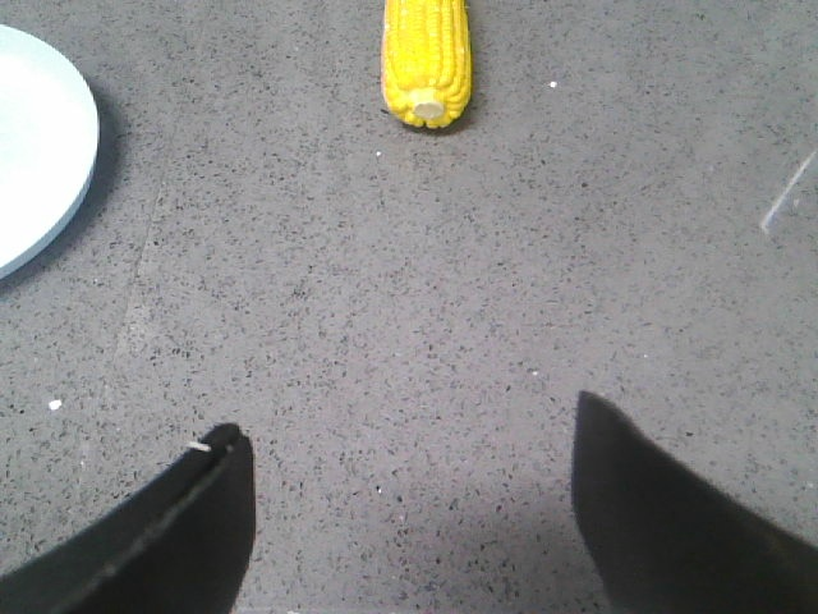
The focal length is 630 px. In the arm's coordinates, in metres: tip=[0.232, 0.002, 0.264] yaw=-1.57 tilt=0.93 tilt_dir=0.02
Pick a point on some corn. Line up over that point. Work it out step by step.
Corn: at (424, 54)
Where the gripper would land: (429, 590)
Gap right in the image ≈ 0.005 m
Gap up in the image ≈ 0.260 m
Image right, in the arm's axes = (cos(yaw), sin(yaw)) = (cos(-1.57), sin(-1.57)) = (0.001, -1.000)
Image up, in the arm's axes = (-sin(yaw), cos(yaw)) = (1.000, 0.001)
Move = gap right * image right + gap up * image up = 0.005 * (0.001, -1.000) + 0.260 * (1.000, 0.001) = (0.260, -0.005) m
Target = tip + move = (0.232, 0.002) + (0.260, -0.005) = (0.492, -0.003) m
Length of the move = sqrt(0.260^2 + (-0.005)^2) = 0.260 m
Lined up before the move (within 0.02 m)? 0.260 >= 0.02, so no
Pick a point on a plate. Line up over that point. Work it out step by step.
Plate: at (49, 122)
Where the gripper would land: (429, 590)
Gap right in the image ≈ -0.214 m
Gap up in the image ≈ 0.248 m
Image right, in the arm's axes = (cos(yaw), sin(yaw)) = (cos(-1.57), sin(-1.57)) = (0.001, -1.000)
Image up, in the arm's axes = (-sin(yaw), cos(yaw)) = (1.000, 0.001)
Move = gap right * image right + gap up * image up = -0.214 * (0.001, -1.000) + 0.248 * (1.000, 0.001) = (0.248, 0.214) m
Target = tip + move = (0.232, 0.002) + (0.248, 0.214) = (0.480, 0.216) m
Length of the move = sqrt(0.248^2 + 0.214^2) = 0.328 m
Lined up before the move (within 0.02 m)? 0.328 >= 0.02, so no
